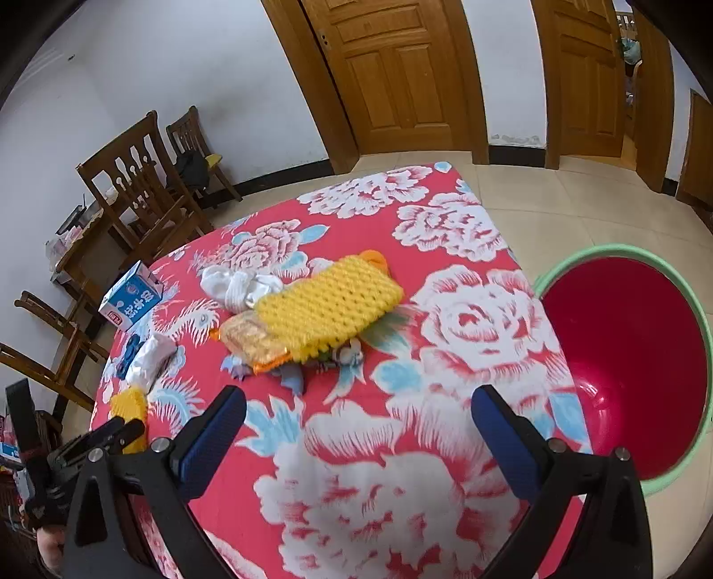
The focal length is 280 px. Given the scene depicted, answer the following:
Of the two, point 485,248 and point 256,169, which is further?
point 256,169

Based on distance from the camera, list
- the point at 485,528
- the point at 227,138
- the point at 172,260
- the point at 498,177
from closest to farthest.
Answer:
the point at 485,528 < the point at 172,260 < the point at 498,177 < the point at 227,138

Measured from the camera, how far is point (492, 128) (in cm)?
110.6

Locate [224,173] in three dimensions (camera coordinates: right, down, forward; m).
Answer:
(-1.069, -1.099, 1.830)

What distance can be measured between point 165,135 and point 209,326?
7.943 feet

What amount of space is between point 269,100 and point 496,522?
6.375ft

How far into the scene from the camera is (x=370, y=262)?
0.204 metres

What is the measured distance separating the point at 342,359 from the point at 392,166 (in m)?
1.653

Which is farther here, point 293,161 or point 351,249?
point 293,161

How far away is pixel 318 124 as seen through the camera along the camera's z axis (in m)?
1.384

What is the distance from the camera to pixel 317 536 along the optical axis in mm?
119

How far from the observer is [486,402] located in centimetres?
9.7

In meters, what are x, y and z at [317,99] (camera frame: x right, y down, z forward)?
(-0.234, -1.253, 1.270)

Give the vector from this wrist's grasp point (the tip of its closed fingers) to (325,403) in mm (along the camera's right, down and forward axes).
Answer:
(-22, 25, 44)

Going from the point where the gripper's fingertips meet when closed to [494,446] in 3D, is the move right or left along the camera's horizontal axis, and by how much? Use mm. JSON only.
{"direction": "right", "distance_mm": 50}

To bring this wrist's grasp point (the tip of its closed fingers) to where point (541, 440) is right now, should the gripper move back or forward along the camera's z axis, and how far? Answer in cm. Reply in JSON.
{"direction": "back", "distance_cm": 6.5}

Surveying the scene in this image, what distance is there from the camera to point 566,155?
1182 millimetres

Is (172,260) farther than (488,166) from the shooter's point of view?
No

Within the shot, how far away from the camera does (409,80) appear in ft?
3.890

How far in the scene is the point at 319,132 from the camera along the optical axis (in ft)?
4.705

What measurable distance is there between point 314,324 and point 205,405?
0.453 feet

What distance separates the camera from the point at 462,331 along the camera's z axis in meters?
0.174

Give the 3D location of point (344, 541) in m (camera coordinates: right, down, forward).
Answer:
(-0.007, 0.131, 0.114)

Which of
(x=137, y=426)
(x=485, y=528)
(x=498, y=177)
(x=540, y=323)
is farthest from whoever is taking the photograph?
(x=498, y=177)

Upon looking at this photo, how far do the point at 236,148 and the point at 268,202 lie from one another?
52.0cm

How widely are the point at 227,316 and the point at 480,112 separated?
5.008 feet

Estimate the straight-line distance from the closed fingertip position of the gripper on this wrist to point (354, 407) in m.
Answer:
0.044
